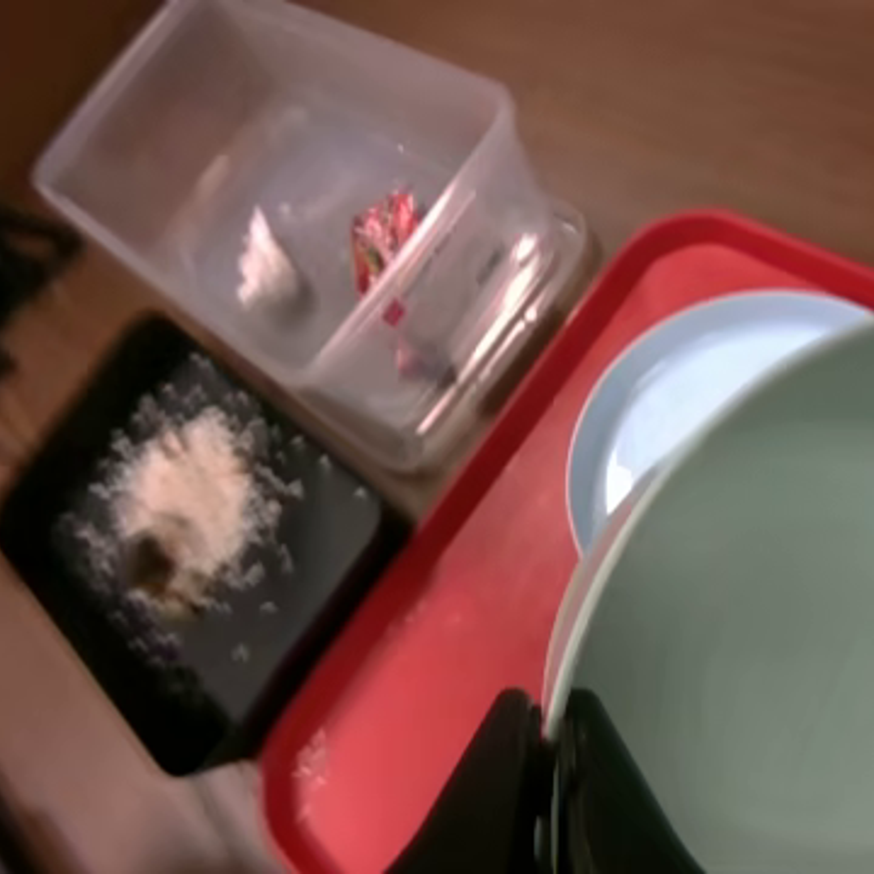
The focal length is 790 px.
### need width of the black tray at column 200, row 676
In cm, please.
17.9

